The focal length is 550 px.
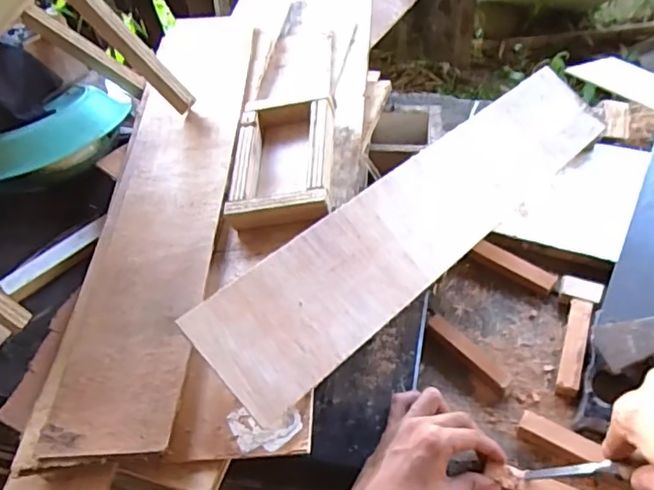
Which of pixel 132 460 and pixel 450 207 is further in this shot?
pixel 450 207

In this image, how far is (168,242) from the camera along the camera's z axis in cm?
59.4

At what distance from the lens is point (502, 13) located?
7.653 feet

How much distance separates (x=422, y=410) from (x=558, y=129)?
0.42m

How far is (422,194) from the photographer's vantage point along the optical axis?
1.926 ft

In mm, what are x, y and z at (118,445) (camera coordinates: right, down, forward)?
(-167, 162, 450)

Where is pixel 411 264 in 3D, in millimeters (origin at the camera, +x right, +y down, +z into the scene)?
(83, 19, 536)

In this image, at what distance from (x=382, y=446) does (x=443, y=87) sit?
2.19 meters

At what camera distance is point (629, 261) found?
1.971 ft

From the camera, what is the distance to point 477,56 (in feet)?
8.15

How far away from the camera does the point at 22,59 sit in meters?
0.71

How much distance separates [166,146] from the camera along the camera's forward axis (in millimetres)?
686

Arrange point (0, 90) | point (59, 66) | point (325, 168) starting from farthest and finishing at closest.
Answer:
point (59, 66)
point (0, 90)
point (325, 168)

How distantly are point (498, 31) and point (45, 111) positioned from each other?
2164 mm

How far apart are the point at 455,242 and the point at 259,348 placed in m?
0.24

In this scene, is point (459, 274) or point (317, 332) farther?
point (459, 274)

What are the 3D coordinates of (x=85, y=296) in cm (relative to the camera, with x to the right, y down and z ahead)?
(-24.4, 5.3, 56.8)

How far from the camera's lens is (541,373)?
0.55 m

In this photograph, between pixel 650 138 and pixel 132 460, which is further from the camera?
pixel 650 138

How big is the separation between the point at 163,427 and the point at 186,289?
0.14 metres

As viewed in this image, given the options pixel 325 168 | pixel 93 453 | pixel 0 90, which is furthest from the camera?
pixel 0 90

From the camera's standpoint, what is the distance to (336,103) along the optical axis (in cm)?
70.2

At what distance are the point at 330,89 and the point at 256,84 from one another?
3.99 inches
